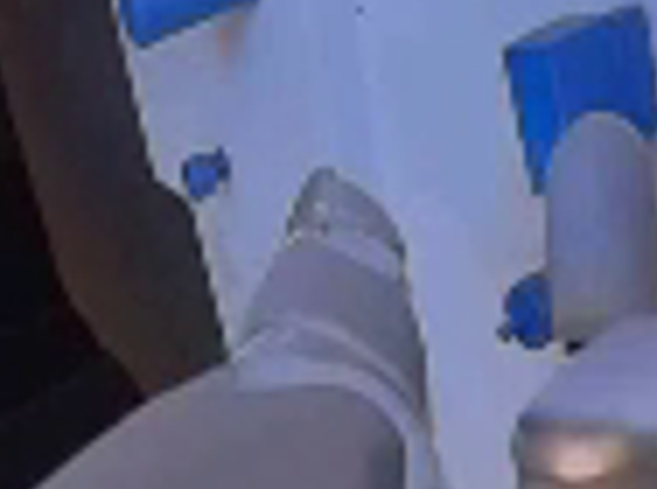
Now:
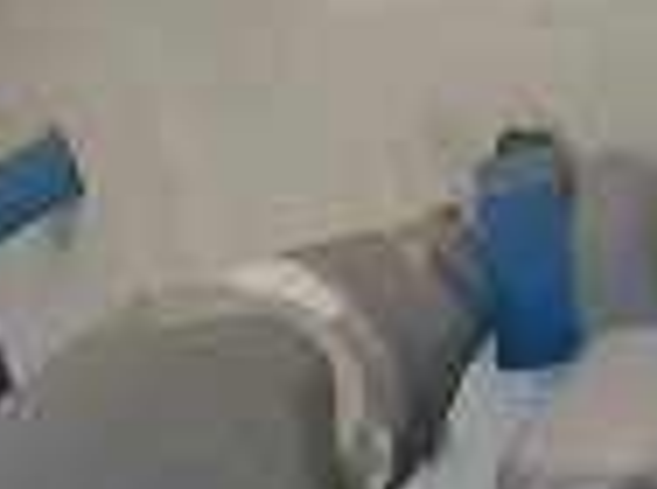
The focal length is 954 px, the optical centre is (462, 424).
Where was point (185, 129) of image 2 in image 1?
out of view
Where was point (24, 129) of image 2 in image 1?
out of view
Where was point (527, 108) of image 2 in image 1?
out of view
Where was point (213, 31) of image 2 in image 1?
out of view
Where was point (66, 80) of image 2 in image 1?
out of view
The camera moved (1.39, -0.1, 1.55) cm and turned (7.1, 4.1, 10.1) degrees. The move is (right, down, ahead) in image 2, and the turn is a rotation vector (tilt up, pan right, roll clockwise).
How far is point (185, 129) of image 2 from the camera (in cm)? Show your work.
Same point in image 1: out of view, so can't triangulate
Depth ≈ 21.4 cm
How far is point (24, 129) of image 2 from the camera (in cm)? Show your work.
Same point in image 1: out of view, so can't triangulate
Depth ≈ 25.9 cm
